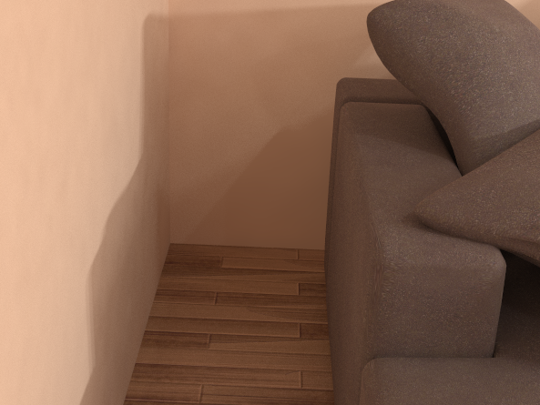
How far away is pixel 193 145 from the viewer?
298 centimetres

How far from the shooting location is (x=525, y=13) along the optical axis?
2.76 m

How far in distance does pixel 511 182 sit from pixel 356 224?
0.35 metres

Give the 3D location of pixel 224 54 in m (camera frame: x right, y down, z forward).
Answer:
(-0.16, -0.53, 2.84)

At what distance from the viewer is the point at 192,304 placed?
9.05 ft

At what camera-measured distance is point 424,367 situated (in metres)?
1.57

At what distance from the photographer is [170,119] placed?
9.65ft

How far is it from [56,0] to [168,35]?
4.73 ft

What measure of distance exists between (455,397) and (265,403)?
92 cm

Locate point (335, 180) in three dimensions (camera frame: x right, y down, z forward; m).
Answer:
(0.20, -0.07, 2.46)

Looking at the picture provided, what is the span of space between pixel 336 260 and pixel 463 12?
761 mm

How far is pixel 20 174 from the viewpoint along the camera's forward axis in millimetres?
1237

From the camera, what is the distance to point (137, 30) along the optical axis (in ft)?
7.15

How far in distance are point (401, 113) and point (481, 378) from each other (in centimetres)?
97

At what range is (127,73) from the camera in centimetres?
207

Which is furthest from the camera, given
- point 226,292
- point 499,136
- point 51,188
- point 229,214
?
point 229,214

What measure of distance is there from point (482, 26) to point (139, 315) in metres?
1.31

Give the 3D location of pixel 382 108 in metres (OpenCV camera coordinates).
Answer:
(0.33, -0.27, 2.34)

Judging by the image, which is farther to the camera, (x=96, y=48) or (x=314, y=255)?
(x=314, y=255)

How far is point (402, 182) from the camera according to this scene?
1.84 meters

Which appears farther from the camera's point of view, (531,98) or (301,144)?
(301,144)

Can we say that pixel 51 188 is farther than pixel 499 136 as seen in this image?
No

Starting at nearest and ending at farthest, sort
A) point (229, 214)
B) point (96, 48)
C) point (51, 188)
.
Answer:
point (51, 188)
point (96, 48)
point (229, 214)
